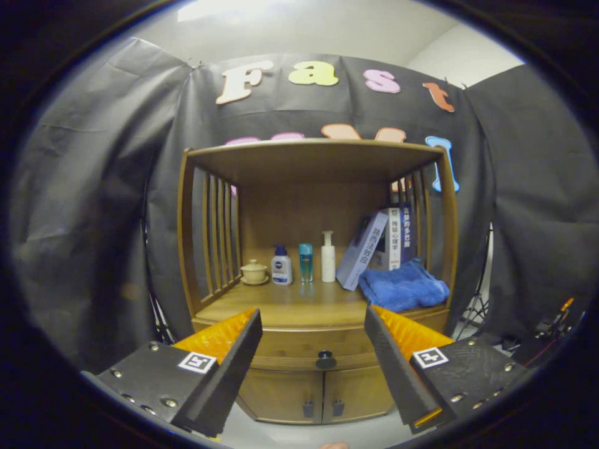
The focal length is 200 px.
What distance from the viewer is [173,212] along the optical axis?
2.274 ft

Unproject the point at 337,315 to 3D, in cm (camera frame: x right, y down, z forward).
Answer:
(7.7, 21.9, 38.3)

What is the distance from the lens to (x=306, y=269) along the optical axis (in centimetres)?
63.0

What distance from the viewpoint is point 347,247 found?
694 mm

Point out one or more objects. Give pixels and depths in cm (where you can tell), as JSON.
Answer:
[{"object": "towel", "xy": [403, 287], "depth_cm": 35.9}, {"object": "drawer", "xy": [309, 350], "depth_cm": 33.1}, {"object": "cabinet doors", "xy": [316, 393]}, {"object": "books", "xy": [384, 240], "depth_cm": 55.9}]

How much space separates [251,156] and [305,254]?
369 mm

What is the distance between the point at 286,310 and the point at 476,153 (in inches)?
46.38

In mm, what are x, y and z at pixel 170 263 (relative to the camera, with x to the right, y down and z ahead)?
(-521, 170, 685)

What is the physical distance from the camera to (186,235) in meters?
0.375

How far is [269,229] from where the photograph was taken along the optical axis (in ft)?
2.388

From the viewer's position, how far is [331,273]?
0.638 m

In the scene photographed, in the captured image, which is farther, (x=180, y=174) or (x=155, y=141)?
(x=155, y=141)

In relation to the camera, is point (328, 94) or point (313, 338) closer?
point (313, 338)

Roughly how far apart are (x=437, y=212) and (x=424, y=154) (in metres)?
0.479

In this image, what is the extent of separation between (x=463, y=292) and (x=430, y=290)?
2.370 feet

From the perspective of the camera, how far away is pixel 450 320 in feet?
2.391

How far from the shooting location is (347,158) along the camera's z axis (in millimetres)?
437
